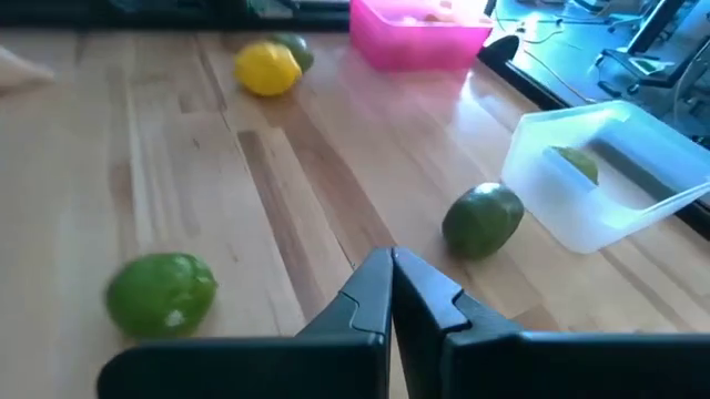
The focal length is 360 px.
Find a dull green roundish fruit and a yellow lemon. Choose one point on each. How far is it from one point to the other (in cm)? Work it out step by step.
Dull green roundish fruit: at (292, 40), depth ~ 41.5 cm
Yellow lemon: at (267, 70), depth ~ 37.1 cm
Offset in the image plane ~ 5.3 cm
Depth offset = 41.5 - 37.1 = 4.4 cm
Distance = sqrt(offset in the image plane**2 + depth offset**2) = sqrt(5.3**2 + 4.4**2) = 6.9 cm
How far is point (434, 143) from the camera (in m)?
0.393
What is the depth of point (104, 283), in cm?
21.9
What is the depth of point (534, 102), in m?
0.506
